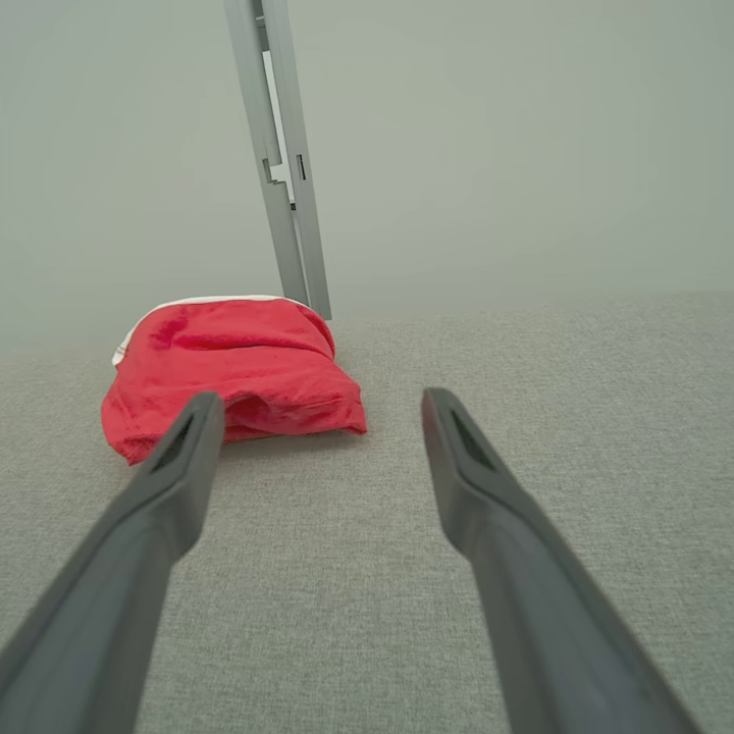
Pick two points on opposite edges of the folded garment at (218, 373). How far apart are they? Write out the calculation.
True size ≈ 15.3 cm
Edges: (109, 389), (334, 358)
Apparent size = √((334 - 109)² + (389 - 358)²) = 227 px
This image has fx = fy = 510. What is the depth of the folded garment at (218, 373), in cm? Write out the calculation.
Distance = focal length · true size / apparent size = 510 · 15.3 / 227 = 34.4 cm
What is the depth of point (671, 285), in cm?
71.7
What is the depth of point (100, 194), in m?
0.808
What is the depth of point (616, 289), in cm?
73.1
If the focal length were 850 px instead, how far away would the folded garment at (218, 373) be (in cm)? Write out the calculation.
Distance = focal length · true size / apparent size = 850 · 15.3 / 227 = 57.3 cm
